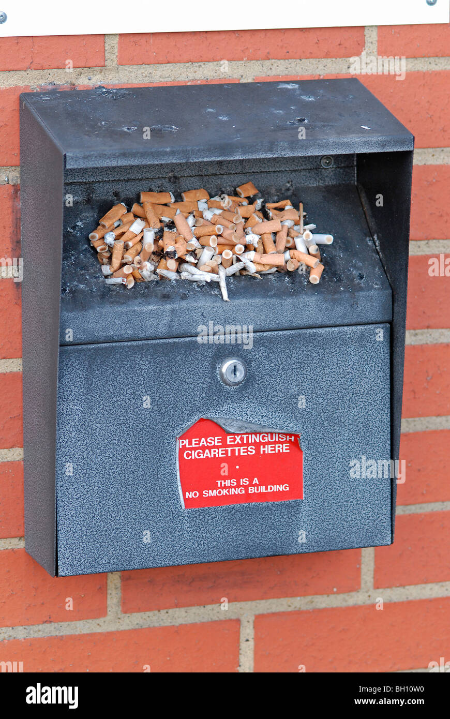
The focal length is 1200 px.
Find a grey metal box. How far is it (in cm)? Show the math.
Position in the image: (171, 317)
Opposite edges: (161, 565), (254, 83)
Apparent size = √((254 − 161)² + (565 − 83)²) = 491 px
Actual size ≈ 40.9 cm
Distance from the camera = focal length × actual size ÷ apparent size = 1200 × 40.9 ÷ 491 = 100.0 cm
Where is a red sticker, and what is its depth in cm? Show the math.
Position in the image: (237, 466)
Opposite edges: (178, 464), (302, 466)
Apparent size = √((302 − 178)² + (466 − 464)²) = 124 px
Actual size ≈ 10.4 cm
Distance from the camera = focal length × actual size ÷ apparent size = 1200 × 10.4 ÷ 124 = 100.6 cm
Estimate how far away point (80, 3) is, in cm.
100.7
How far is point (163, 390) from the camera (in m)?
0.99
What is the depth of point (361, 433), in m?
1.03
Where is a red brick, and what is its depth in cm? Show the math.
Position in the image: (239, 44)
Opposite edges: (119, 51), (362, 40)
Apparent size = √((362 − 119)² + (51 − 40)²) = 243 px
Actual size ≈ 21.4 cm
Distance from the camera = focal length × actual size ÷ apparent size = 1200 × 21.4 ÷ 243 = 105.7 cm
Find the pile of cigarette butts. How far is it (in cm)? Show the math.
Position in the image: (206, 238)
Opposite edges: (91, 240), (330, 236)
Apparent size = √((330 − 91)² + (240 − 236)²) = 239 px
Actual size ≈ 20.0 cm
Distance from the camera = focal length × actual size ÷ apparent size = 1200 × 20.0 ÷ 239 = 100.4 cm
